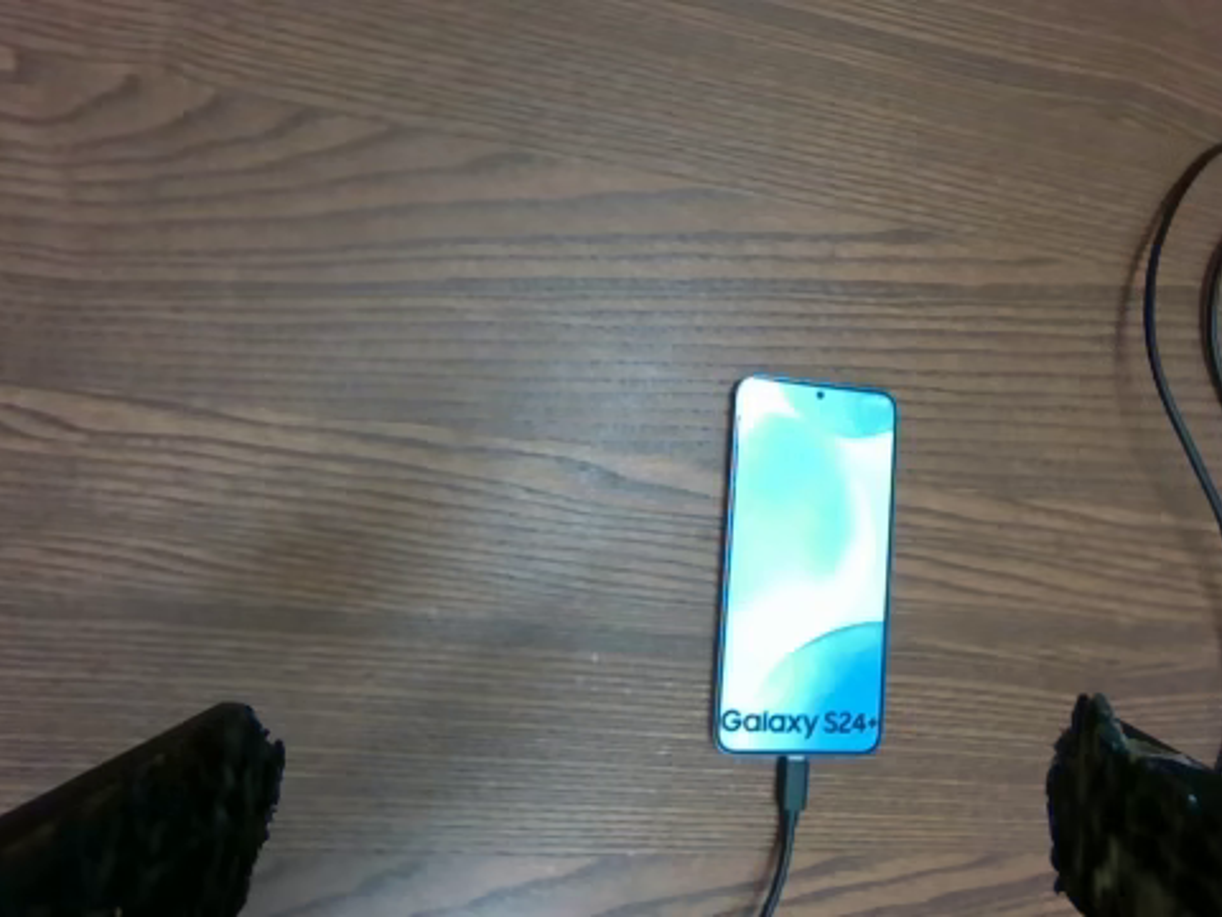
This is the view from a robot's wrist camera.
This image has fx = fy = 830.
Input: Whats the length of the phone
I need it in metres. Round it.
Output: 0.16
